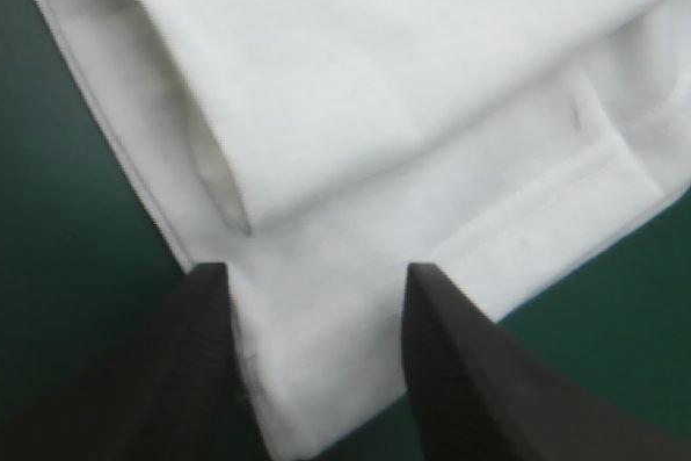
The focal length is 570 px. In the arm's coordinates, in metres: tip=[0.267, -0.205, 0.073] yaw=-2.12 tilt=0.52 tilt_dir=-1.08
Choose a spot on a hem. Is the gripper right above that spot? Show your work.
Hem: pixel (320, 369)
Spot straight below the gripper: (313, 299)
Offset right in the image ≈ 0.001 m
Offset up in the image ≈ -0.016 m
Image right, in the arm's axes = (cos(yaw), sin(yaw)) = (cos(-2.12), sin(-2.12)) = (-0.522, -0.853)
Image up, in the arm's axes = (-sin(yaw), cos(yaw)) = (0.853, -0.522)
Move = offset right × image right + offset up × image up = 0.001 × (-0.522, -0.853) + (-0.016) × (0.853, -0.522) = (-0.014, 0.007) m
Target = tip + move = (0.267, -0.205) + (-0.014, 0.007) = (0.253, -0.198) m
Distance to move = √((-0.014)² + 0.007²) = 0.016 m
Lined up (within 0.02 m)? 0.016 < 0.02, so yes
